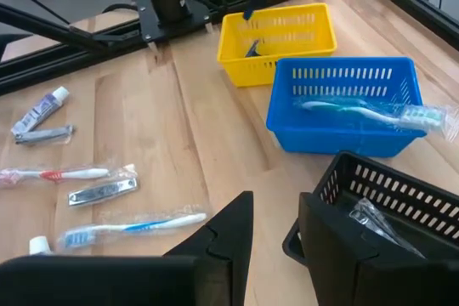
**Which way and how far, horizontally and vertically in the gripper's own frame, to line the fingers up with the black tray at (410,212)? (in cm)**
Right: 13.4 cm, then down: 8.3 cm

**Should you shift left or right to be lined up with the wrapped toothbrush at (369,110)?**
Right

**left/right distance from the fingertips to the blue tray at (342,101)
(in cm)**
Right: 8.9 cm

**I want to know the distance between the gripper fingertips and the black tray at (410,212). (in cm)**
20.1 cm

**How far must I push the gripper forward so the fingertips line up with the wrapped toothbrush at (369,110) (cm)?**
18.7 cm

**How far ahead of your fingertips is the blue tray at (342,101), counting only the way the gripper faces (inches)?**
8.7 in

